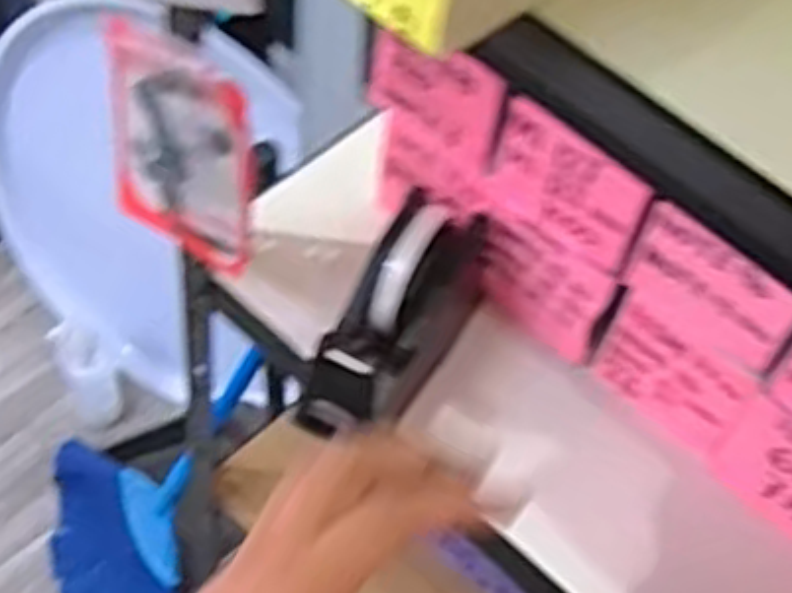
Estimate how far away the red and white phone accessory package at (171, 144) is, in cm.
74.7
